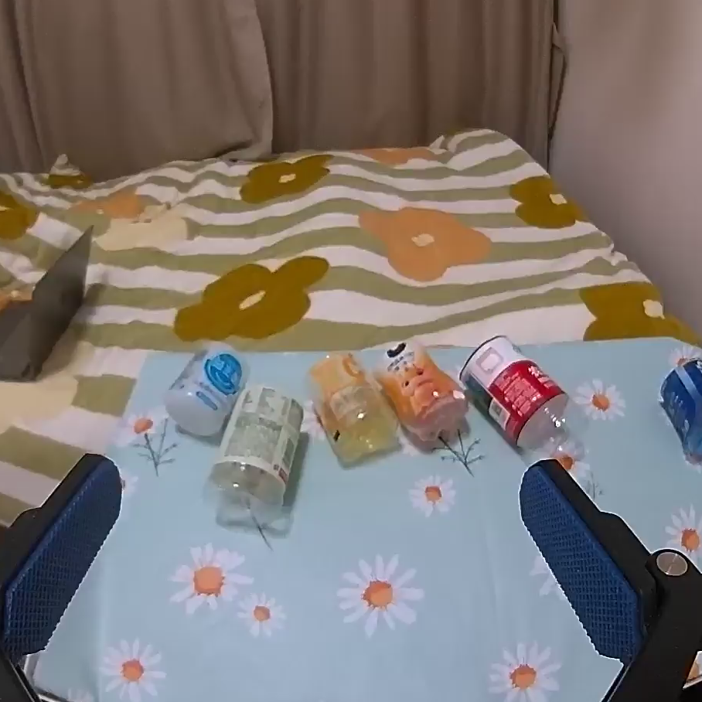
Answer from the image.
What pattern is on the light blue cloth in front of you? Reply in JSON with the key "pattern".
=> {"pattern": "white daisies with orange centres"}
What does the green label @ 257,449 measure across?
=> 0.059 meters.
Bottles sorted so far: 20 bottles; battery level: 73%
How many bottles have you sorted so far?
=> 20 bottles
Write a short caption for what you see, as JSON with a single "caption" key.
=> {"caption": "Plastic bottles lying on a flowery cloth beside a bed"}
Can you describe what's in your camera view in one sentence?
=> Several plastic bottles lie on a light blue floral cloth between my two gripper fingers, with patterned bedding and brown curtains behind them.
